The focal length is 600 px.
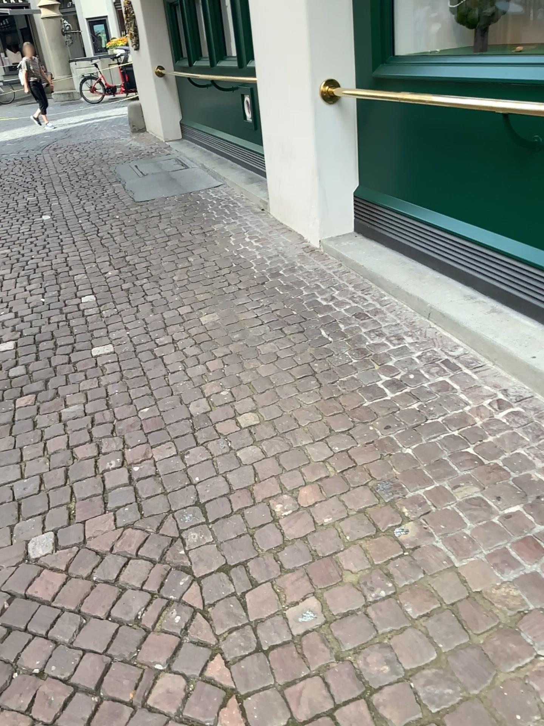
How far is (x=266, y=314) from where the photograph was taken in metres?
3.41

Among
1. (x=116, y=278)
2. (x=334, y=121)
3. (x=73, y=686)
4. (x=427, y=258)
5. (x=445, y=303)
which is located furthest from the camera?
(x=116, y=278)

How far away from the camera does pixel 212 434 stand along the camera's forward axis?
2.52 m

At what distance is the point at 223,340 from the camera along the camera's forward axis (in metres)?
3.21

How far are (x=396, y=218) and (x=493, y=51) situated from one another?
1074 mm

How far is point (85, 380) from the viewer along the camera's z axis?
3.03m

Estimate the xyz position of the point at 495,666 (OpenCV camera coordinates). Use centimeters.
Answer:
(56, 77, 150)

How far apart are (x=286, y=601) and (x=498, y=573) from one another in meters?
0.62

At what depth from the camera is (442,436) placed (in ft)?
7.51

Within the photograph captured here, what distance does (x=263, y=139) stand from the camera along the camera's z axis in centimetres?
460

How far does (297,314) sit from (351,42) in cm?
168

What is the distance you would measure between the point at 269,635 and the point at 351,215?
311 cm

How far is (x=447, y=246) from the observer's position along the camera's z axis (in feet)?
10.6

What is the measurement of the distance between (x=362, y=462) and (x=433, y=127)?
1887mm

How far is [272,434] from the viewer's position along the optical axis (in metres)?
2.45

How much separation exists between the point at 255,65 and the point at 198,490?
3344 millimetres

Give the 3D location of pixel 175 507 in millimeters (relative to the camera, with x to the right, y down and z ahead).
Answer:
(-341, 546, 2162)

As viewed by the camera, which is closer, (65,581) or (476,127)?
(65,581)

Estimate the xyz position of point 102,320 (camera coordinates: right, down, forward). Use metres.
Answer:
(-1.02, -0.21, 3.63)

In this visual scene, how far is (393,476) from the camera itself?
2.14 meters

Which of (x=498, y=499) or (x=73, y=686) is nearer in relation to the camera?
(x=73, y=686)

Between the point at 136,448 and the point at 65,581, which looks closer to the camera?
the point at 65,581

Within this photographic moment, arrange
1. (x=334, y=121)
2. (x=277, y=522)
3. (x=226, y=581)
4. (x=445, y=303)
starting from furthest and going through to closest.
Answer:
(x=334, y=121), (x=445, y=303), (x=277, y=522), (x=226, y=581)
